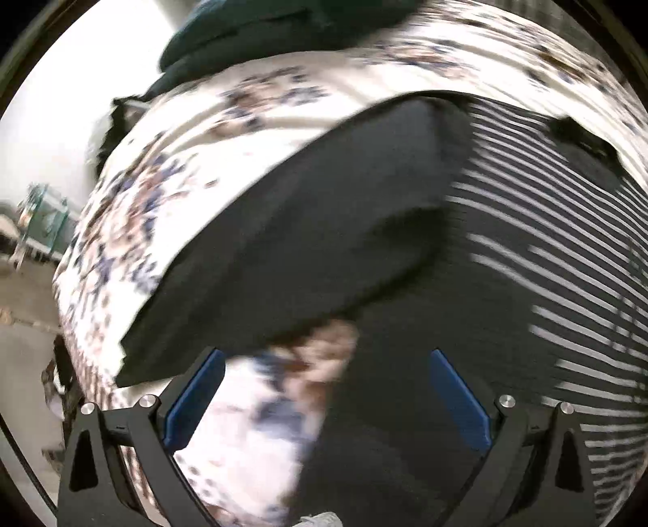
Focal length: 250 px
Which is nearer to us in this shot, point <305, 191> or the floral-patterned white cloth at <259, 426>? Not visible? Then just say n/a.

the floral-patterned white cloth at <259, 426>

Which of these two is further from the camera: point <318, 264>, point <369, 386>?

point <318, 264>

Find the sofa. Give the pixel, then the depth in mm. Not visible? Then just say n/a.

n/a

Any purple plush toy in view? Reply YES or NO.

NO

